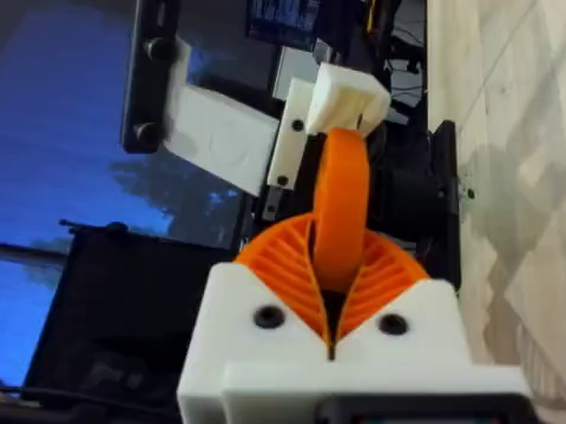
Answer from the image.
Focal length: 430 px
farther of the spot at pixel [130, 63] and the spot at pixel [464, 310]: the spot at pixel [464, 310]
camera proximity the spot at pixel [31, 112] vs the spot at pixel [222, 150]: the spot at pixel [222, 150]
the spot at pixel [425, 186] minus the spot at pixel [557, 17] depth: 10.5 centimeters
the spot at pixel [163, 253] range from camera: 190.0 centimeters
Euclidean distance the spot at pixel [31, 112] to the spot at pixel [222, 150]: 249.7 centimeters
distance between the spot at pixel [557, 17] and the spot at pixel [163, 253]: 177.0 centimeters
